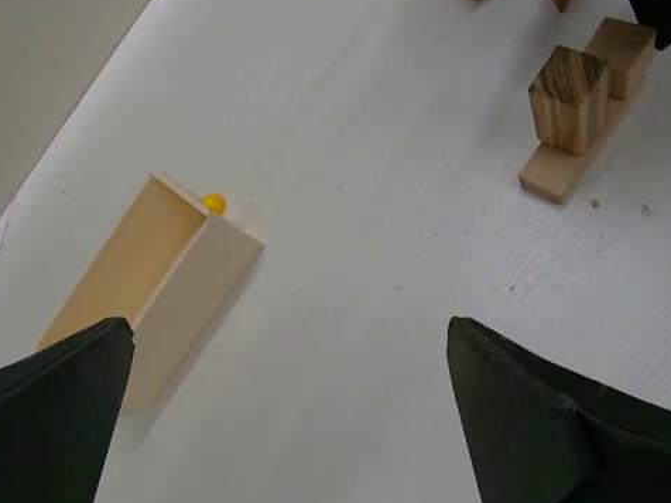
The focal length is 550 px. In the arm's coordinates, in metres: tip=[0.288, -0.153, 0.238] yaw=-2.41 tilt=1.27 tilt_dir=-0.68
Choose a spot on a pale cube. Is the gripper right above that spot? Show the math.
Pale cube: at (623, 52)
Where the gripper would land: (466, 406)
Gap right in the image ≈ 0.118 m
Gap up in the image ≈ 0.185 m
Image right, in the arm's axes = (cos(yaw), sin(yaw)) = (cos(-2.41), sin(-2.41)) = (-0.744, -0.668)
Image up, in the arm's axes = (-sin(yaw), cos(yaw)) = (0.668, -0.744)
Move = gap right × image right + gap up × image up = 0.118 × (-0.744, -0.668) + 0.185 × (0.668, -0.744) = (0.036, -0.216) m
Goal = tip + move = (0.288, -0.153) + (0.036, -0.216) = (0.324, -0.369) m
Length of the move = √(0.036² + (-0.216)²) = 0.219 m
Lined up (within 0.02 m)? 0.219 ≥ 0.02, so no
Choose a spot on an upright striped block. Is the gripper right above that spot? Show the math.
Upright striped block: at (567, 98)
Where the gripper would land: (466, 406)
Gap right in the image ≈ 0.083 m
Gap up in the image ≈ 0.147 m
Image right, in the arm's axes = (cos(yaw), sin(yaw)) = (cos(-2.41), sin(-2.41)) = (-0.744, -0.668)
Image up, in the arm's axes = (-sin(yaw), cos(yaw)) = (0.668, -0.744)
Move = gap right × image right + gap up × image up = 0.083 × (-0.744, -0.668) + 0.147 × (0.668, -0.744) = (0.036, -0.165) m
Goal = tip + move = (0.288, -0.153) + (0.036, -0.165) = (0.324, -0.318) m
Length of the move = √(0.036² + (-0.165)²) = 0.169 m
Lined up (within 0.02 m)? 0.169 ≥ 0.02, so no
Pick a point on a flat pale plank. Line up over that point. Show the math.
Flat pale plank: at (567, 158)
Where the gripper would land: (466, 406)
Gap right in the image ≈ 0.080 m
Gap up in the image ≈ 0.143 m
Image right, in the arm's axes = (cos(yaw), sin(yaw)) = (cos(-2.41), sin(-2.41)) = (-0.744, -0.668)
Image up, in the arm's axes = (-sin(yaw), cos(yaw)) = (0.668, -0.744)
Move = gap right × image right + gap up × image up = 0.080 × (-0.744, -0.668) + 0.143 × (0.668, -0.744) = (0.036, -0.160) m
Goal = tip + move = (0.288, -0.153) + (0.036, -0.160) = (0.324, -0.313) m
Length of the move = √(0.036² + (-0.160)²) = 0.164 m
Lined up to begin with (within 0.02 m)? 0.164 ≥ 0.02, so no
